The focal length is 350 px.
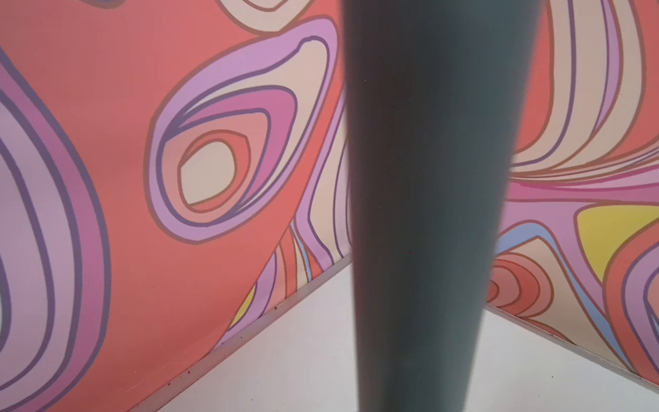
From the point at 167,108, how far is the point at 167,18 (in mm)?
64

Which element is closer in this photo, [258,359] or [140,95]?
[140,95]

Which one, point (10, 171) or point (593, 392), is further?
point (593, 392)

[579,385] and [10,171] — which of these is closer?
[10,171]

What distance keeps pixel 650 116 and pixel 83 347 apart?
0.573 metres

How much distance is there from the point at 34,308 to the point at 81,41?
18.5cm

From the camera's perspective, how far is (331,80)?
0.459 m

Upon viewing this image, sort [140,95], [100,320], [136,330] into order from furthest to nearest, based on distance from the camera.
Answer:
[136,330] > [100,320] > [140,95]

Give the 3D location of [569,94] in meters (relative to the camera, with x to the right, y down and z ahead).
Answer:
(0.269, -0.118, 0.359)

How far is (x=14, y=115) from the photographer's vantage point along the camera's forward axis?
27.1 cm

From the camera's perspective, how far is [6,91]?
26.7 centimetres

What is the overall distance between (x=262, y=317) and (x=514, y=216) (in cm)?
36.2

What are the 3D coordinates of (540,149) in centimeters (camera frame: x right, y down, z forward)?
(26.0, -6.6, 39.6)

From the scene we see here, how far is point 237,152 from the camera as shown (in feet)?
1.291

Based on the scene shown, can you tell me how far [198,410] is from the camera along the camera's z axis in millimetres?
351

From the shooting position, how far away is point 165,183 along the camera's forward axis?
0.349m

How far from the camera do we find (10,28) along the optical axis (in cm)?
26.2

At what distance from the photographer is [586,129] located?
0.355 meters

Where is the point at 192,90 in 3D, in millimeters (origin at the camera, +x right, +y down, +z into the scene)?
(-115, -93, 345)

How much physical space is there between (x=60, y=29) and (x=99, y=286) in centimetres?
18.0

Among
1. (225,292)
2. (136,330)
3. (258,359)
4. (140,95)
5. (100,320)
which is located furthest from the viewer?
(225,292)

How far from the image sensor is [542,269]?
17.13 inches

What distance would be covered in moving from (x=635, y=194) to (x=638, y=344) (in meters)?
0.193
